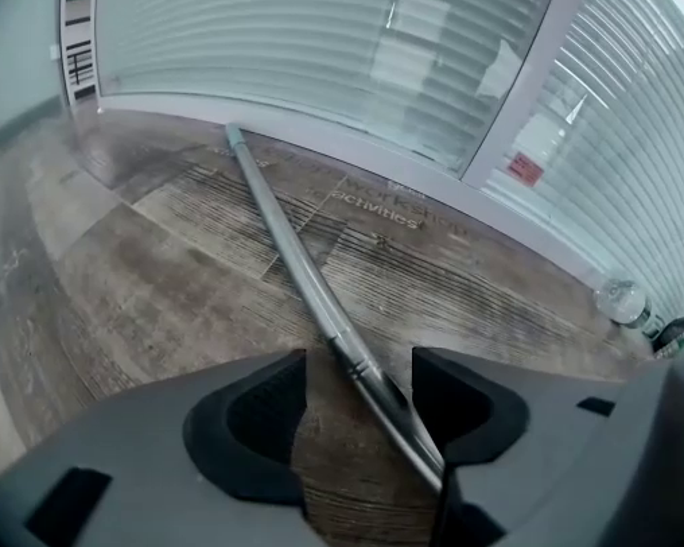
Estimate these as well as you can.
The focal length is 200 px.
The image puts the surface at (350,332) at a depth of 126 millimeters.
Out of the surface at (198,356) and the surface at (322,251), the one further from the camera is the surface at (322,251).
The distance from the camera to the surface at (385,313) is 141 millimeters.
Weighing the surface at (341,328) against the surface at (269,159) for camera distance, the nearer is the surface at (341,328).
